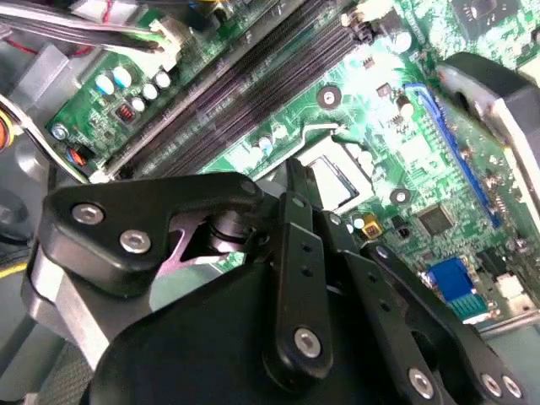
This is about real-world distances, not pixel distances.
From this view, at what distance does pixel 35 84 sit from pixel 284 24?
12.8 centimetres

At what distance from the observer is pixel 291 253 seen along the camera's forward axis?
0.087m

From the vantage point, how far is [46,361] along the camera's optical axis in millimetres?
212

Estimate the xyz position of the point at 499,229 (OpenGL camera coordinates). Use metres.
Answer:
(0.145, -0.018, -0.208)

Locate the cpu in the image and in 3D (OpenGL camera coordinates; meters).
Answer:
[337,180], at (0.038, 0.011, -0.184)

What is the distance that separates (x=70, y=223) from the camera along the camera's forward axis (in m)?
0.069

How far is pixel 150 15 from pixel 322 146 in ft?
0.327

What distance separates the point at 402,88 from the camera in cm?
15.8

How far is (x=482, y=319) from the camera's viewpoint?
0.687ft

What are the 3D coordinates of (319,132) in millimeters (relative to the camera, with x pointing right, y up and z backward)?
(26, 35, -173)

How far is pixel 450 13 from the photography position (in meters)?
0.140

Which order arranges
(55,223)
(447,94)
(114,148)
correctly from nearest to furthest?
(55,223) < (447,94) < (114,148)

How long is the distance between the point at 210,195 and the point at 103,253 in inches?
1.55

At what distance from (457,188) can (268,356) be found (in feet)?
0.566

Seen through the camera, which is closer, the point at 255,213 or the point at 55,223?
the point at 55,223

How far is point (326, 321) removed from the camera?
0.072 meters

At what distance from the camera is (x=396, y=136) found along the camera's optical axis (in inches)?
6.81

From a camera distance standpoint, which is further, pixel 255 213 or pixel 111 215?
pixel 255 213
